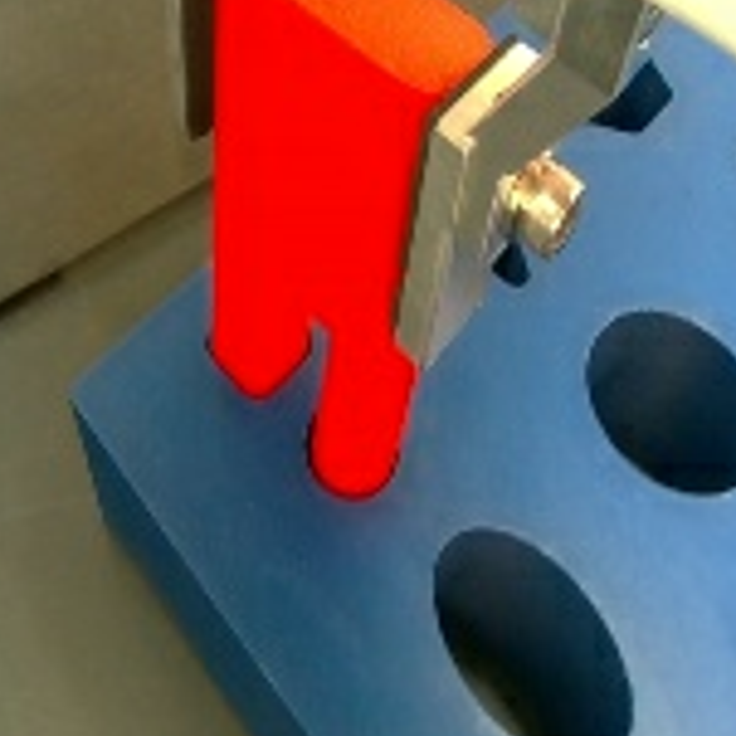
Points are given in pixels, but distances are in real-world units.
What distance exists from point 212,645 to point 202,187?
0.152 m

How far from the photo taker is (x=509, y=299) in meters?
0.212

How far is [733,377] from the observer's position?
0.696ft

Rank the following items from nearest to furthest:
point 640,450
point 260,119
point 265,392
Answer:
point 260,119
point 265,392
point 640,450

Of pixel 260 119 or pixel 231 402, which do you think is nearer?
pixel 260 119

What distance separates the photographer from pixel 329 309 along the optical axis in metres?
0.149

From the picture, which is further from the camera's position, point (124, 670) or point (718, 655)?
point (124, 670)

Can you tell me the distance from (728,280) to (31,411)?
21.1 cm

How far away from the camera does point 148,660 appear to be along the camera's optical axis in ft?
0.675

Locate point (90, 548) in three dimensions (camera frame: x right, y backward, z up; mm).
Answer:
(-82, -219, -40)

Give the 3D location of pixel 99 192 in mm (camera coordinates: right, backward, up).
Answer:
(-97, -265, 48)

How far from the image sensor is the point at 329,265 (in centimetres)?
14.2

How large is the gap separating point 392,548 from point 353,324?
4.6 centimetres

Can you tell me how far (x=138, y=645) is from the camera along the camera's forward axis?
0.680 feet

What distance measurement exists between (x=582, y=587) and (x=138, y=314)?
0.163 metres

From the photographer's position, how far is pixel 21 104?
0.249m

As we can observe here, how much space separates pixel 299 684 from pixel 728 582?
9.4 centimetres

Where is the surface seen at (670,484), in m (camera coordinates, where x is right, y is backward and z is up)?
(0.089, -0.240, -0.026)

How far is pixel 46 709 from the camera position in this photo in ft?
0.644

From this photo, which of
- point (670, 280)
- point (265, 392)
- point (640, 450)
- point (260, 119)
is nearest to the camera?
point (260, 119)

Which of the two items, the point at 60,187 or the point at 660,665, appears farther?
the point at 60,187

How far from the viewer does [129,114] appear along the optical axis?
0.269 m

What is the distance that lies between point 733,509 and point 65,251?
21.2cm
